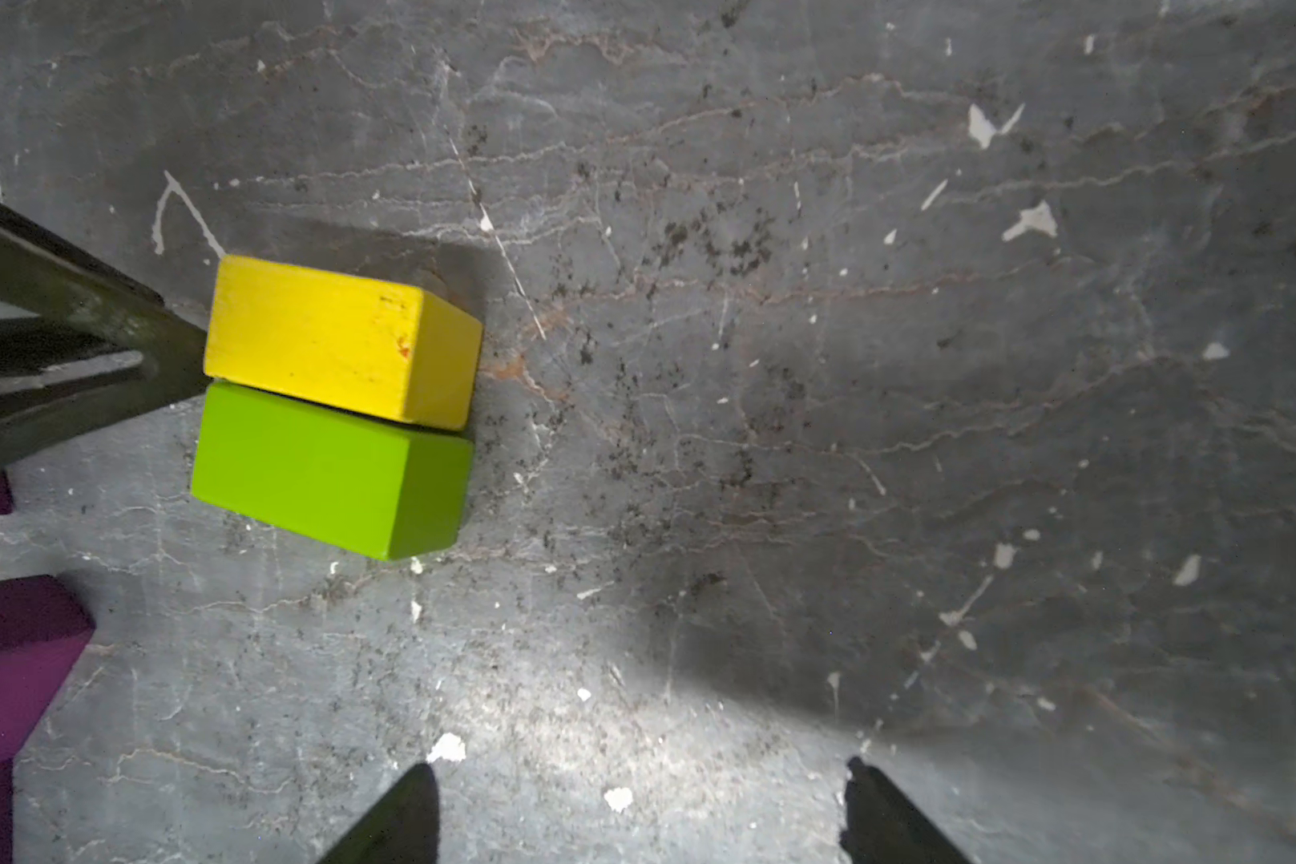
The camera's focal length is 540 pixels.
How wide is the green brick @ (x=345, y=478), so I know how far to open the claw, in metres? 0.029 metres
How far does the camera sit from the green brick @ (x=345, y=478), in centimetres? 12.7 centimetres
